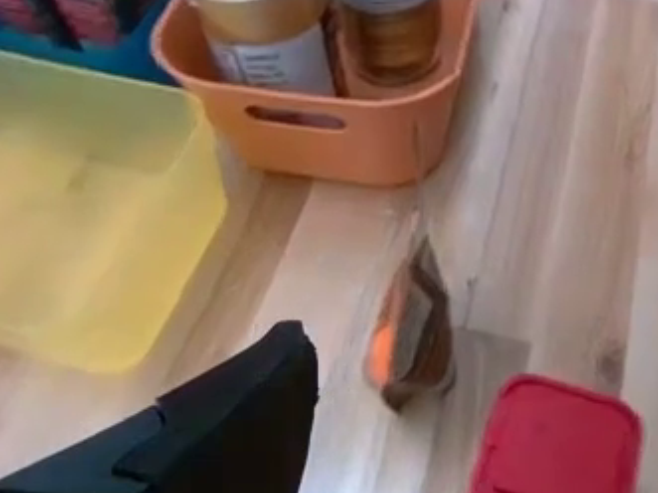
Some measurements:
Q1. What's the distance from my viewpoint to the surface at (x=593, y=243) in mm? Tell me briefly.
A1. Roughly 315 mm from the viewpoint.

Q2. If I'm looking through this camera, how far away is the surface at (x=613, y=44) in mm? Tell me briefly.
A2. 385 mm.

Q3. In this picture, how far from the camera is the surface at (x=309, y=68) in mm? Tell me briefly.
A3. I'd say 309 mm.

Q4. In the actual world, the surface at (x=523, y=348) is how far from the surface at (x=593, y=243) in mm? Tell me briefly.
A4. roughly 70 mm

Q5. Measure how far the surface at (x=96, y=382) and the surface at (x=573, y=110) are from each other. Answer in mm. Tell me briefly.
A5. My estimate is 291 mm.

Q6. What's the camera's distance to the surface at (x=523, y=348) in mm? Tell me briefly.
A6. Approximately 293 mm.

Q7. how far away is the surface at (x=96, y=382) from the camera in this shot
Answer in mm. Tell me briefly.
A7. The depth is 323 mm.

